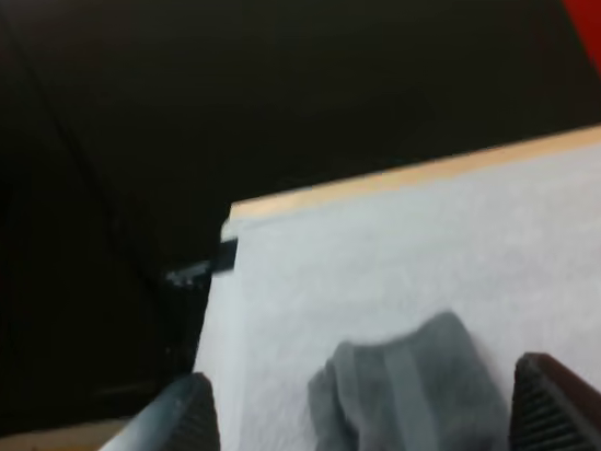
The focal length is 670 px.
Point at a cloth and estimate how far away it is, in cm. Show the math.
Position in the image: (411, 415)
Opposite edges: (315, 429), (497, 390)
Size in the image = sqrt((497 - 315)^2 + (429 - 390)^2) = 186 px
Real size ≈ 13.7 cm
Distance = focal length * real size / size in the image = 670 * 13.7 / 186 = 49.3 cm
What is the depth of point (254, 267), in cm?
74.0
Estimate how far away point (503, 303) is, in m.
0.590
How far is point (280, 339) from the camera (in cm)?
62.8
